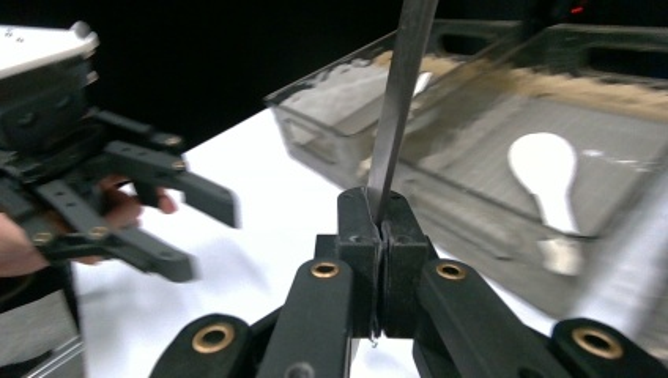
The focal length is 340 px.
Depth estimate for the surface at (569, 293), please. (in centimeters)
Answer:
Close to 19 centimeters.
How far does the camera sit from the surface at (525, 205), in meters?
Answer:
About 0.28 meters from the camera.
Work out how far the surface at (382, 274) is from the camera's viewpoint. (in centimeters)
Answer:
It's 8 centimeters away.
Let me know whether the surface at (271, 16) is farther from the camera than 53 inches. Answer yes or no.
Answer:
no
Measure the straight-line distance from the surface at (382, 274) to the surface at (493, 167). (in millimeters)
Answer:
About 277 millimeters apart.
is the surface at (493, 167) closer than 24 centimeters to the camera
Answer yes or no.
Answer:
no
